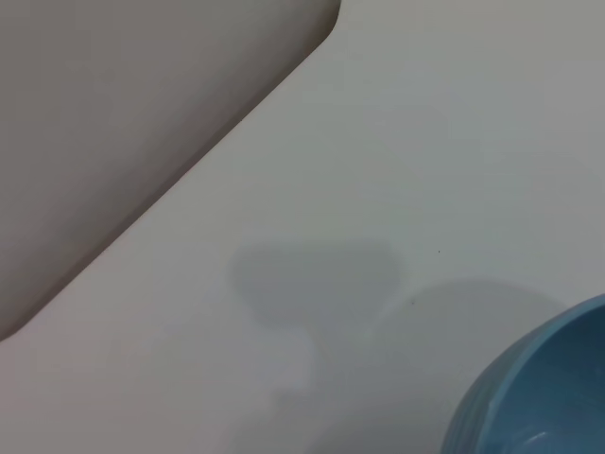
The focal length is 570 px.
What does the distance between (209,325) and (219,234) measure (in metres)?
0.06

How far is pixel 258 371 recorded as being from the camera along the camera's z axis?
34.0 centimetres

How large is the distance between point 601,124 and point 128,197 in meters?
0.33

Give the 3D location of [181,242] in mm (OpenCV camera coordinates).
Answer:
(-77, 9, 387)

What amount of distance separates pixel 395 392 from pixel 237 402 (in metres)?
0.09

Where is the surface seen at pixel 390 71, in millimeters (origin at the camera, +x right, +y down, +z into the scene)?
(68, -114, 415)

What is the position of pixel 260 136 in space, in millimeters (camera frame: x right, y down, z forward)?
(-26, -67, 413)

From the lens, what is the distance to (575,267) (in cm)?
33.3

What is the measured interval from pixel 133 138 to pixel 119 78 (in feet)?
0.17

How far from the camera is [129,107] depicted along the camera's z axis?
0.38m

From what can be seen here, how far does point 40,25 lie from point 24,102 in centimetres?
4.5

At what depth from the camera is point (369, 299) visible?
1.137 ft

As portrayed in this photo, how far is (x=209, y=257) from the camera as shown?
37.8 cm

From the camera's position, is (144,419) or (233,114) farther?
(233,114)

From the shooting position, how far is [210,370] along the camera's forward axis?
0.35m

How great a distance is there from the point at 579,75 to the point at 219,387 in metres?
0.31

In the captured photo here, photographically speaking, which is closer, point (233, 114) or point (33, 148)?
point (33, 148)

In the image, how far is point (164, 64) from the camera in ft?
1.25

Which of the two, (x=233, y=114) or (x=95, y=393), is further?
(x=233, y=114)

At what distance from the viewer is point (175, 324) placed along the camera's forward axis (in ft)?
1.19

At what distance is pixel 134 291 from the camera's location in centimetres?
37.8
